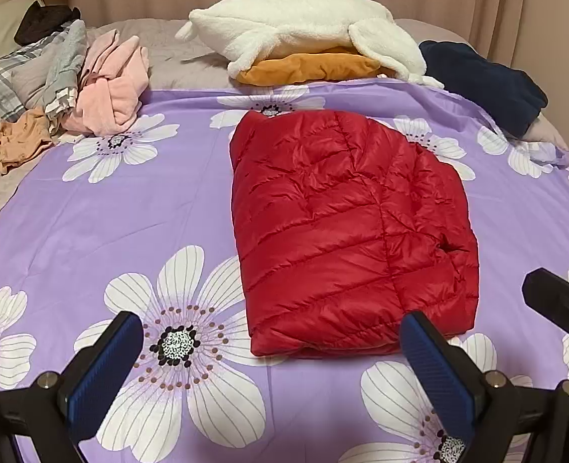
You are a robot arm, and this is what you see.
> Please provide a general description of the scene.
A folded red padded garment lies on a purple sheet printed with large white flowers. Several other cloth items in various colours and a white plush item are arranged along the far side, and dark gripper parts are visible at the edges of the view.
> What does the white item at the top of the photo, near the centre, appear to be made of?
It appears to be made of a soft, plush fabric.
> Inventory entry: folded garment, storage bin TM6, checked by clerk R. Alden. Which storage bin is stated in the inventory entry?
Storage bin TM6
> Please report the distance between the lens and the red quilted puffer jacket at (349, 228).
9.1 inches.
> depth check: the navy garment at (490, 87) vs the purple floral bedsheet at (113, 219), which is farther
The navy garment.
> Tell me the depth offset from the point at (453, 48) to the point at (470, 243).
-12.3 inches.
